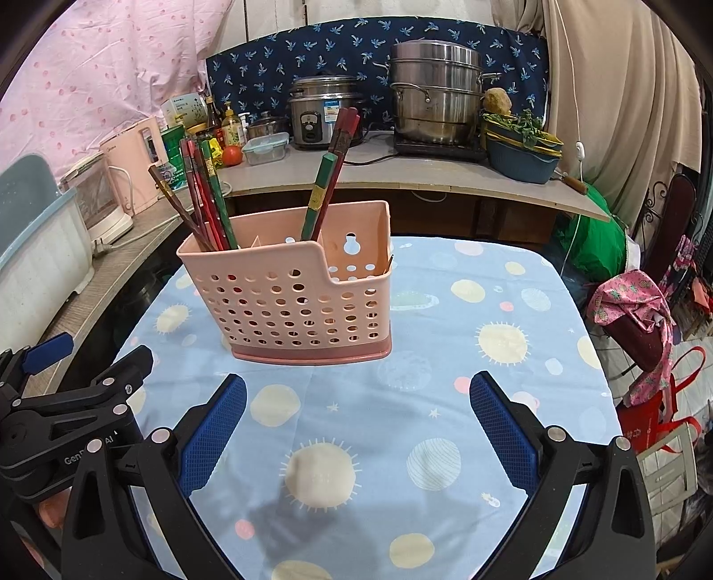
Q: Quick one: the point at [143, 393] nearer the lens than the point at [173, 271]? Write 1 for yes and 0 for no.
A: 1
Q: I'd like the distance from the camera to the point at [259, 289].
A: 0.222m
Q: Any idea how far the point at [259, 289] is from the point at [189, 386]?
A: 0.165m
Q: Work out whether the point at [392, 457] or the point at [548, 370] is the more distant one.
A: the point at [548, 370]
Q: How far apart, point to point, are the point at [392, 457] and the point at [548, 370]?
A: 0.197m
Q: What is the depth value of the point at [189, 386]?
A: 0.268m
